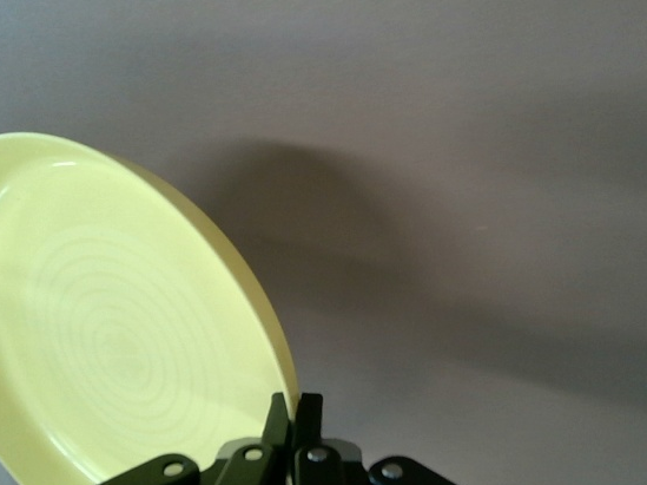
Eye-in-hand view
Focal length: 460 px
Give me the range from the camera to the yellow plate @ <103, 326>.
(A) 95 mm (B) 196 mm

B

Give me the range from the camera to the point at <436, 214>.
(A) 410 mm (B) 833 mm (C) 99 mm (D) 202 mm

D

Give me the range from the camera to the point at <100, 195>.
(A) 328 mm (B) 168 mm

B

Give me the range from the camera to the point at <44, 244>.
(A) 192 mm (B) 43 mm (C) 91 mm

A

